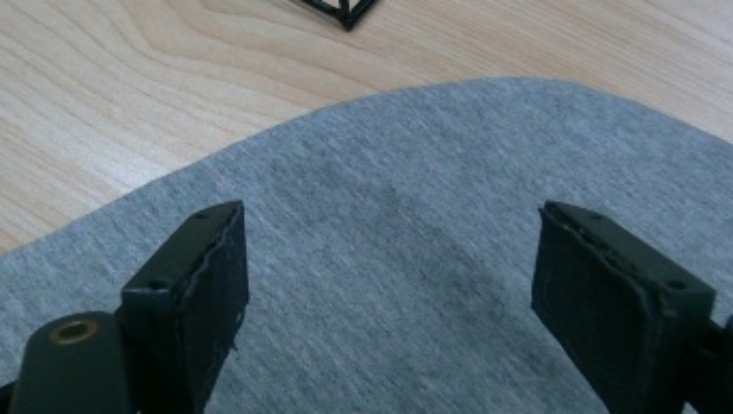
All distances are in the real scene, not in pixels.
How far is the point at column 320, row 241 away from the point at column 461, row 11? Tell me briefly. Straight line: 10.6cm.
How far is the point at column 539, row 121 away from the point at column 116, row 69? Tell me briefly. Straight line: 14.0cm.
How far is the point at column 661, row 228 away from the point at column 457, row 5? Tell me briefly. Straight line: 10.4cm.
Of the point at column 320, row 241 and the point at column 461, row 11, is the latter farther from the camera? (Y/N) Y
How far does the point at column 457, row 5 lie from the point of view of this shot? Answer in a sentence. I'd say 17.5cm.
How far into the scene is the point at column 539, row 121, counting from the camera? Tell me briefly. Around 14.9cm.
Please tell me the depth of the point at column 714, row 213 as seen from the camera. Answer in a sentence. The depth is 14.3cm.
